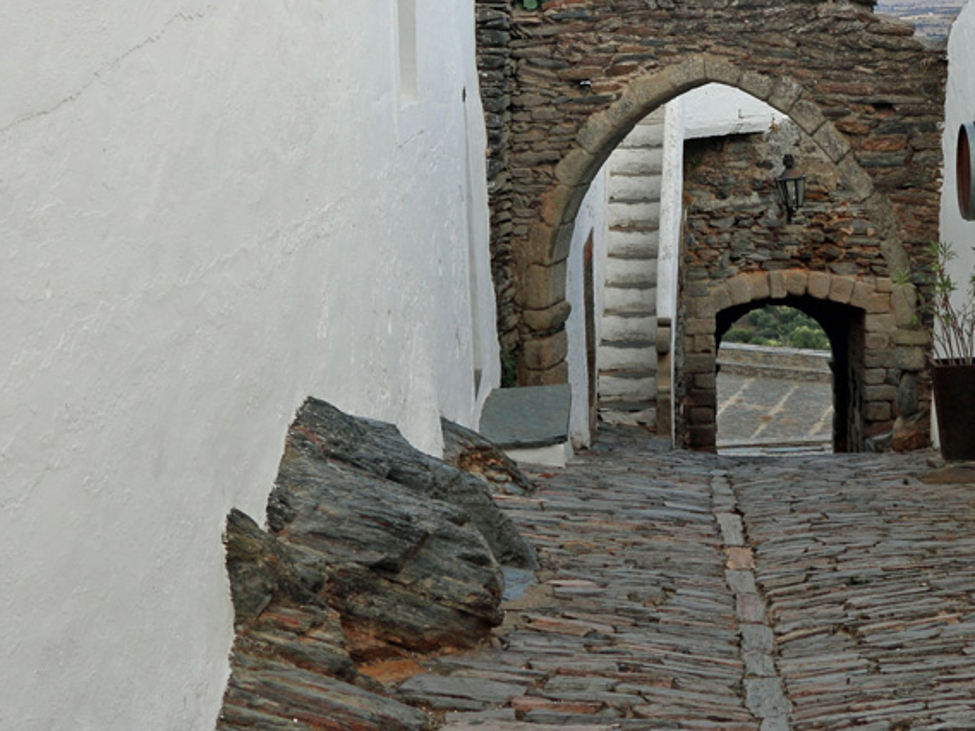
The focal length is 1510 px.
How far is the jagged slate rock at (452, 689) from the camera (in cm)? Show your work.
Opposite edges: (398, 686), (523, 694)
Physical size ≈ 32.2 cm
Size in pixels = √((523 - 398)² + (694 - 686)²) = 125 px
Distance = focal length × physical size / size in pixels = 1510 × 32.2 / 125 = 389.0 cm
